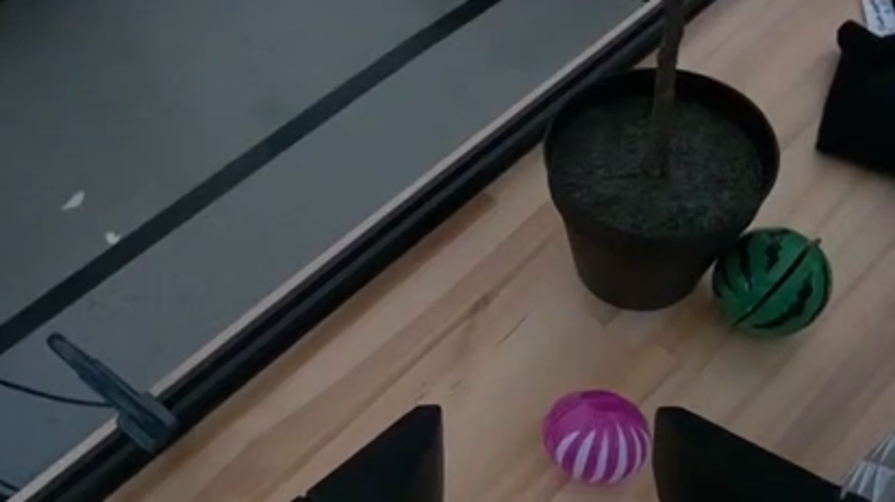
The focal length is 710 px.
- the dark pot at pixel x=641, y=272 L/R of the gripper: Right
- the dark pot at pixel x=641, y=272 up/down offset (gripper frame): Down by 4.8cm
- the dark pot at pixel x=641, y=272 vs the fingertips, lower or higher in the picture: Higher
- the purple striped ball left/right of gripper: Right
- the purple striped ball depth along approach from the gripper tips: 21.3cm
